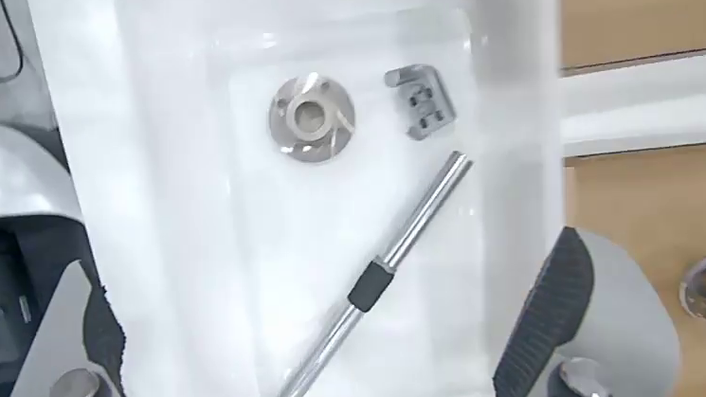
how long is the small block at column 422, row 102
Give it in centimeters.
approx. 4.7 centimeters
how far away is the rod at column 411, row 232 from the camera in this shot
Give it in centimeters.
approx. 31.4 centimeters
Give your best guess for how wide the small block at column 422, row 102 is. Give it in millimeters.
approx. 30 millimeters
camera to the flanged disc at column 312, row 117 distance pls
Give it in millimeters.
approx. 304 millimeters
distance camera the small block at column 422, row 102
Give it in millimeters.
approx. 299 millimeters
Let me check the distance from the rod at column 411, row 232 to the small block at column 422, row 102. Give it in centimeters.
approx. 8.8 centimeters
